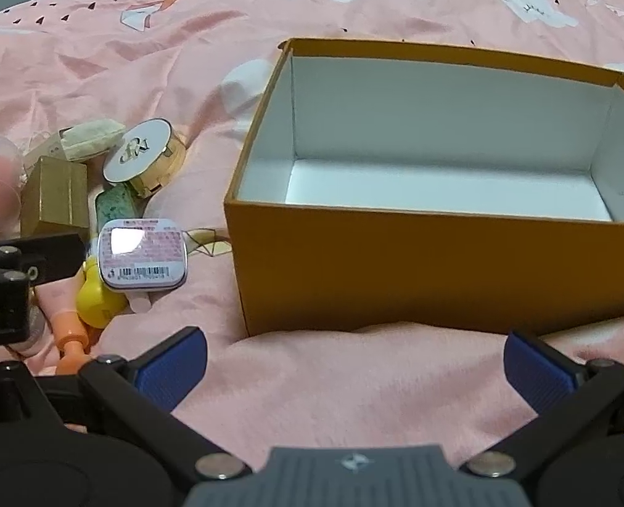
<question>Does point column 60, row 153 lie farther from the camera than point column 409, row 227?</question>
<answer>Yes.</answer>
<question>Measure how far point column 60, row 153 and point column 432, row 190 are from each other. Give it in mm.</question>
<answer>About 312 mm.</answer>
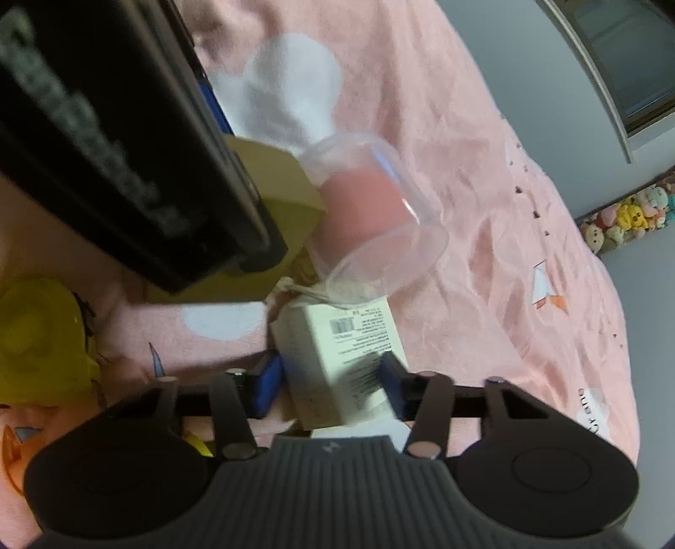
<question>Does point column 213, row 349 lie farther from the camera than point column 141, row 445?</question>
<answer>Yes.</answer>
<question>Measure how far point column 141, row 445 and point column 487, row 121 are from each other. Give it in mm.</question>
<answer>About 259 mm.</answer>
